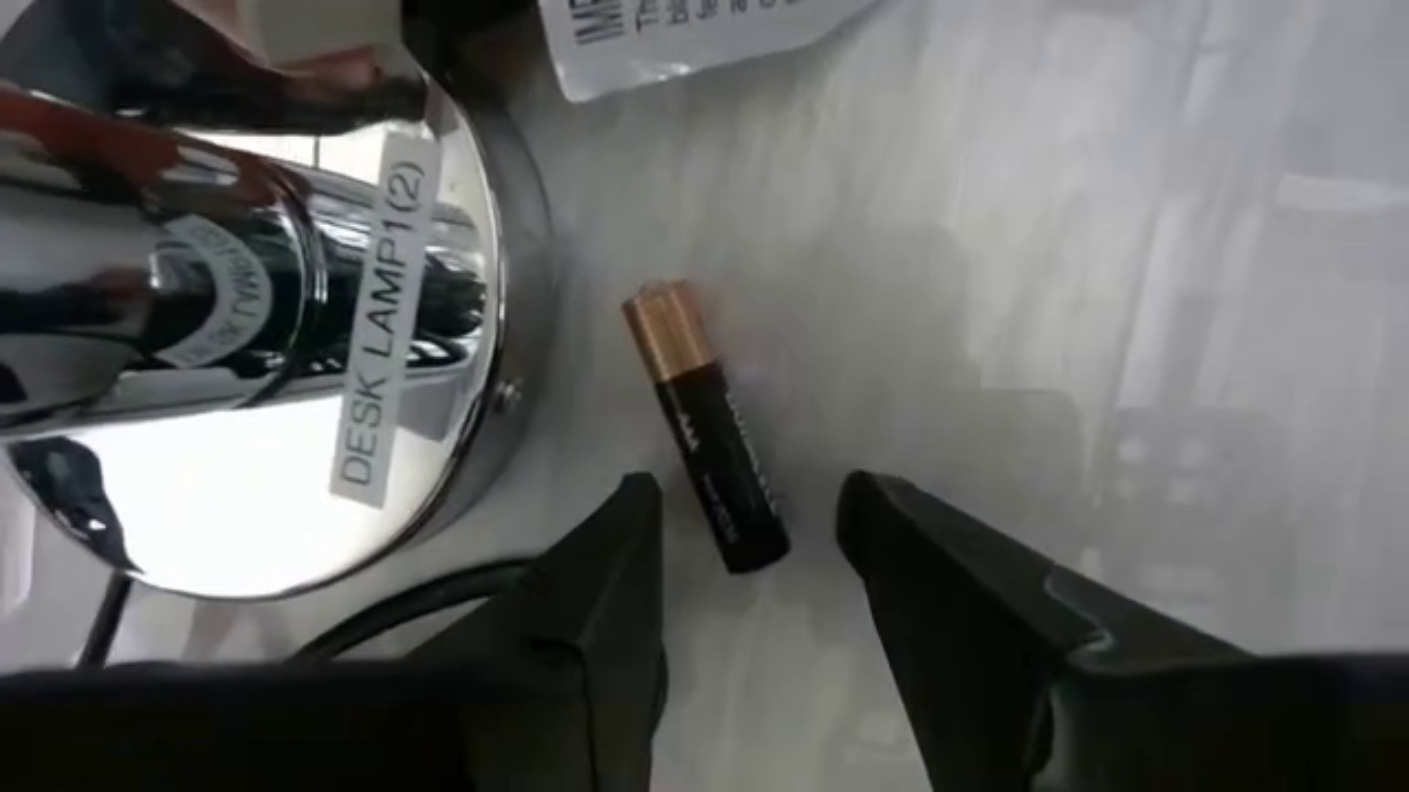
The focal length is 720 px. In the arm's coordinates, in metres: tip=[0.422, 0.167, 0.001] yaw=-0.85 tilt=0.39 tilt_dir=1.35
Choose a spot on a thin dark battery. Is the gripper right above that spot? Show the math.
Thin dark battery: pixel (710, 458)
Where the gripper would land: (772, 517)
Offset right in the image ≈ -0.009 m
Offset up in the image ≈ 0.009 m
Image right, in the arm's axes = (cos(yaw), sin(yaw)) = (cos(-0.85), sin(-0.85)) = (0.660, -0.751)
Image up, in the arm's axes = (-sin(yaw), cos(yaw)) = (0.751, 0.660)
Move = offset right × image right + offset up × image up = -0.009 × (0.660, -0.751) + 0.009 × (0.751, 0.660) = (0.001, 0.013) m
Goal = tip + move = (0.422, 0.167) + (0.001, 0.013) = (0.423, 0.180) m
Length of the move = √(0.001² + 0.013²) = 0.013 m
Lined up (within 0.02 m)? 0.013 < 0.02, so yes
